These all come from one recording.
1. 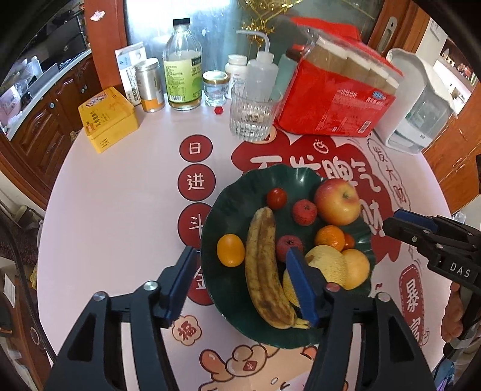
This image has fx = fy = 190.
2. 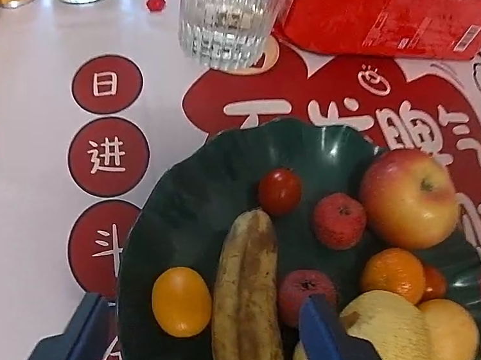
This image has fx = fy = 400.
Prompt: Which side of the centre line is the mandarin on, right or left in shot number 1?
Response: Right.

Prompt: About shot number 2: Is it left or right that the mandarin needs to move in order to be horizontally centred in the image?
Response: Left.

